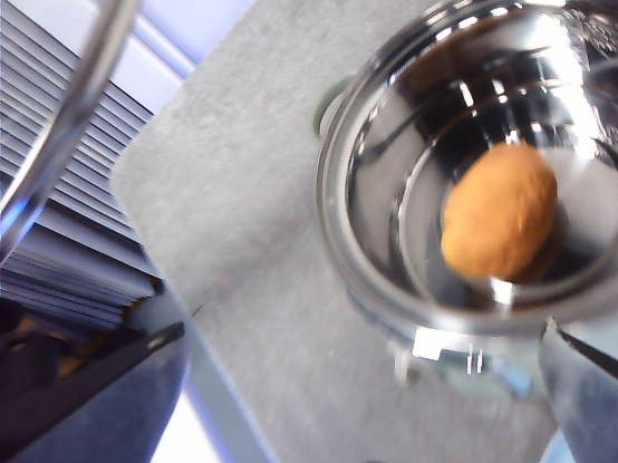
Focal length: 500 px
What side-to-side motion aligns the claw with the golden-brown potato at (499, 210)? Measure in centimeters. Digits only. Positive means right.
7.9

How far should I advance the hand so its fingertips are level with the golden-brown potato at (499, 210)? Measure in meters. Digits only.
0.167

